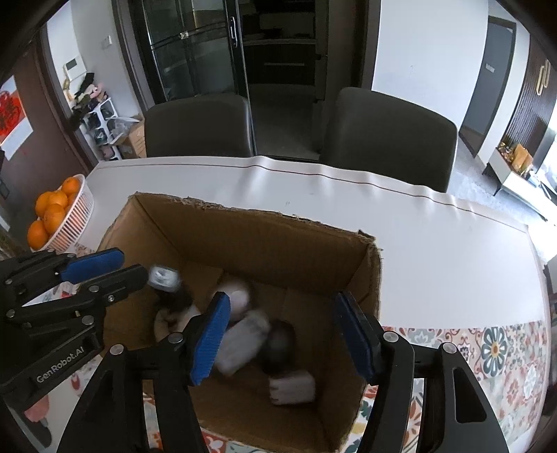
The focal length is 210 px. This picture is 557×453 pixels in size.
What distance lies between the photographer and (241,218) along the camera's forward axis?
6.46 inches

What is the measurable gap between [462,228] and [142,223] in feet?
1.747

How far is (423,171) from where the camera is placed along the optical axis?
19.00 inches

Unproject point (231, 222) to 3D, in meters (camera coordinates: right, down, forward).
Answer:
(-0.041, -0.015, 0.173)

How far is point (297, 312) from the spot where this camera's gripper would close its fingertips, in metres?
0.136

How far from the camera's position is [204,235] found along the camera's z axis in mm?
209

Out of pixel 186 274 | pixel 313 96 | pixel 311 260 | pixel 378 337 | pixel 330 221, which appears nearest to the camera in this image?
pixel 378 337

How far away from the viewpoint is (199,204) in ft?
0.545

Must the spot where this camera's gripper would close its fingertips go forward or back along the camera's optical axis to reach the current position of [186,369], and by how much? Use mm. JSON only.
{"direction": "back", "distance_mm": 70}

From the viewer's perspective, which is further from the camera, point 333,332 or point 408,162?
point 408,162

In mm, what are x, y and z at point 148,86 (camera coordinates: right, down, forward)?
(-988, -1134, 1052)

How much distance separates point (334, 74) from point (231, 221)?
135.0cm

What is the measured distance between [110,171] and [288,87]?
9.391 ft

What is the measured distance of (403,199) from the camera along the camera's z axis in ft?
1.189

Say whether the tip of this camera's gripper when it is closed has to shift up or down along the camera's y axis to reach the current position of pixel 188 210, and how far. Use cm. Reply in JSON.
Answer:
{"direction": "up", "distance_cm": 6.3}

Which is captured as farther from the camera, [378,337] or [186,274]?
[186,274]

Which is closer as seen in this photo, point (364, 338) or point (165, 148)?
point (364, 338)

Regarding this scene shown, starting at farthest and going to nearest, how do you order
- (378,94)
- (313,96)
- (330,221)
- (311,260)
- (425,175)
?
(313,96) > (425,175) > (378,94) > (330,221) > (311,260)

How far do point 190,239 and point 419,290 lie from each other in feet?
1.051

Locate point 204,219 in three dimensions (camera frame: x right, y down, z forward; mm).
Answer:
(-68, -18, 180)

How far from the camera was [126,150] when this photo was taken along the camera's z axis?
1286 millimetres

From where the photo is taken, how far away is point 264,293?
10.68 inches

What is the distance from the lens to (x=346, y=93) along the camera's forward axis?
0.446 meters

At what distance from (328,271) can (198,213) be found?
13.0cm

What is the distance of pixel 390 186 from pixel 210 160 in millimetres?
391

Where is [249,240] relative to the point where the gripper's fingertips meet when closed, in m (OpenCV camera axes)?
(-0.030, -0.036, 0.063)

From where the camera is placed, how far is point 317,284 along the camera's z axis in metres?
0.233
